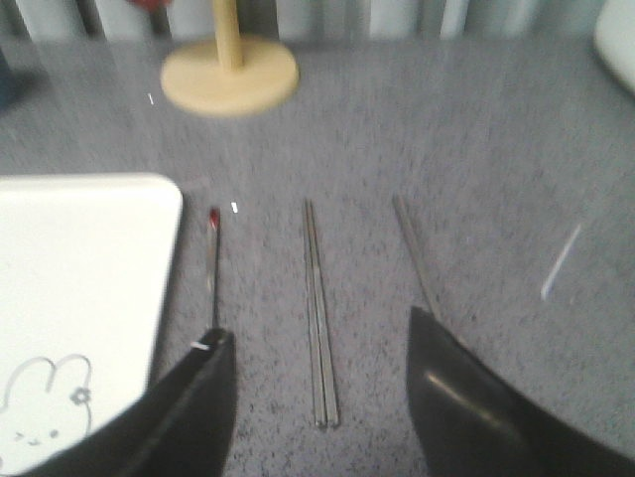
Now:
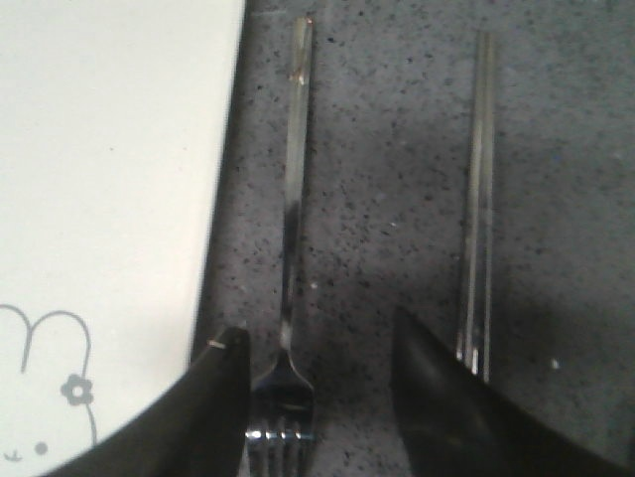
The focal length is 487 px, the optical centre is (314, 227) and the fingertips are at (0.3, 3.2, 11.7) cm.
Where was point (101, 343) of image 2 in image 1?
[97, 368]
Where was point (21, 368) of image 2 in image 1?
[45, 389]
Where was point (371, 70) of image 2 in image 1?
[251, 223]
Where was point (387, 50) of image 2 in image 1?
[257, 215]
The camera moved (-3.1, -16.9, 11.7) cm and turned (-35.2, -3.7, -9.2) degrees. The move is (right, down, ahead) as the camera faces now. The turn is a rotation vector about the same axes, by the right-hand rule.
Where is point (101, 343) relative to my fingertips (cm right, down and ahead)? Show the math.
In image 1: (97, 368)
Lens distortion: small
With the camera's turn undone = (97, 368) rotated by (35.2, 3.7, 9.2) degrees = (132, 25)
Shift in y = 25 − 343 = -318 px
Pixels from centre = 25 − 227 = -202 px
Depth = (focal length × move down − pixels from centre × move ahead) ÷ shift = (487 × (-16.9) − (-202) × 11.7) ÷ (-318) = (-8230.3 − (-2363.4)) ÷ (-318) = -5866.9 ÷ (-318) = 18.4 cm
Right of the camera = (x − centre x) × depth ÷ focal length = (101 − 314) × 18.4 ÷ 487 = -8.0 cm
Down from the camera = (y − centre y) × depth ÷ focal length = (343 − 227) × 18.4 ÷ 487 = 4.4 cm
Offset = (right, down, depth) − fingertips = (-8.0, 4.4, 18.4) − (0.3, 3.2, 11.7) = (-8.3, 1.2, 6.7) cm
Between the fingers? no
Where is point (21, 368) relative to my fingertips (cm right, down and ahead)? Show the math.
In image 1: (45, 389)
Lens distortion: small
With the camera's turn undone = (45, 389) rotated by (35.2, 3.7, 9.2) degrees = (84, 38)
Shift in y = 38 − 368 = -330 px
Pixels from centre = 38 − 227 = -189 px
Depth = (focal length × move down − pixels from centre × move ahead) ÷ shift = (487 × (-16.9) − (-189) × 11.7) ÷ (-330) = (-8230.3 − (-2211.3)) ÷ (-330) = -6019 ÷ (-330) = 18.2 cm
Right of the camera ≈ -10.8 cm
Down from the camera ≈ 5.2 cm
Offset = (right, down, depth) − fingertips = (-10.8, 5.2, 18.2) − (0.3, 3.2, 11.7) = (-11.1, 2.0, 6.5) cm
Between the fingers? no
